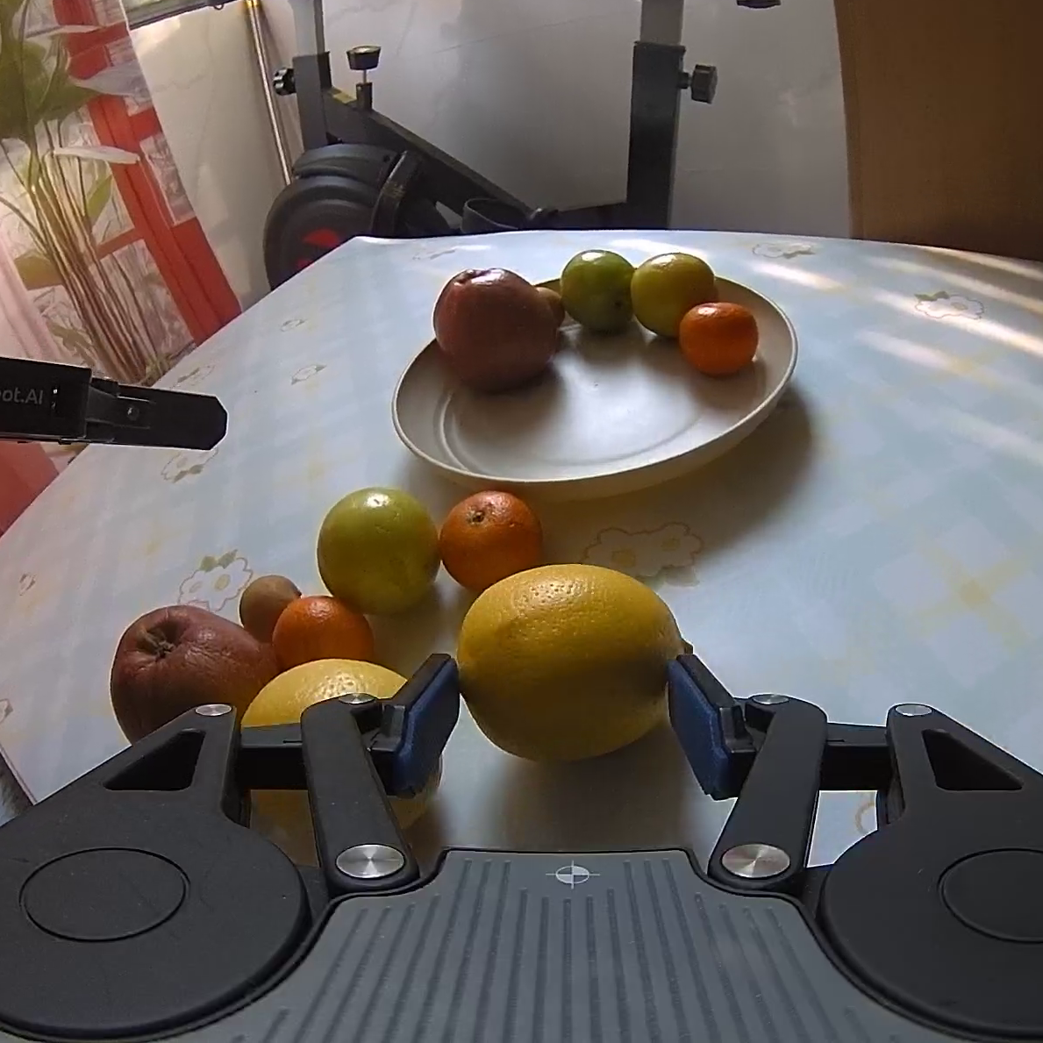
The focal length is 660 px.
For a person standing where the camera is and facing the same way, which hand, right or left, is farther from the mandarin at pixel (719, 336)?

Left

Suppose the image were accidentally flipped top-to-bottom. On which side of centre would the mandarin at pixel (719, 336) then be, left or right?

Right

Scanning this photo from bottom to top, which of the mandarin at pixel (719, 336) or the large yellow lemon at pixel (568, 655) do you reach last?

The mandarin

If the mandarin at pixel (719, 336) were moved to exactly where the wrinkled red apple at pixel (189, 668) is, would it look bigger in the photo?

Yes

